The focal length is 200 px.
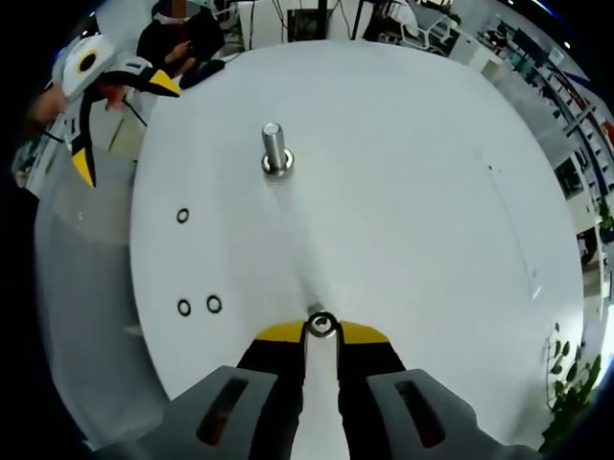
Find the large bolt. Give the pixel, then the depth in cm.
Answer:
(276,149), 17.7 cm

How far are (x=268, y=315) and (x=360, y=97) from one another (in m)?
0.33

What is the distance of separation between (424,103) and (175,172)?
431 millimetres

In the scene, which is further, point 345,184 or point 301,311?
point 345,184

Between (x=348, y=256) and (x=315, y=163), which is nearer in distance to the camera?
(x=348, y=256)

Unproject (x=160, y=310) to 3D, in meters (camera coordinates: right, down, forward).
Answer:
(-0.174, 0.086, 0.171)

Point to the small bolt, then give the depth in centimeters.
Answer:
(322, 324), 12.4 centimeters

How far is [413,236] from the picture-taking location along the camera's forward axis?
20.5 cm

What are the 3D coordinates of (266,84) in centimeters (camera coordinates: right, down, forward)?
(-8.3, -25.7, 27.4)

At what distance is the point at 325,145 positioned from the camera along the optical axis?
0.23m

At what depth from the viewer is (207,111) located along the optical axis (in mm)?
254

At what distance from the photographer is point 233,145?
0.23 m

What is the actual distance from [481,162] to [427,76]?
27.1 cm

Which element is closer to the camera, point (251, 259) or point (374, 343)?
point (374, 343)

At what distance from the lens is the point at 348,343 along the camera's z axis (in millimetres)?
84

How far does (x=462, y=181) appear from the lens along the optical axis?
23.2cm

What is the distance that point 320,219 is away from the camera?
20.6 cm

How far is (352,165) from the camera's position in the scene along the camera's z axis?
0.23 m

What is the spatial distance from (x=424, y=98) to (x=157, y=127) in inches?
19.82
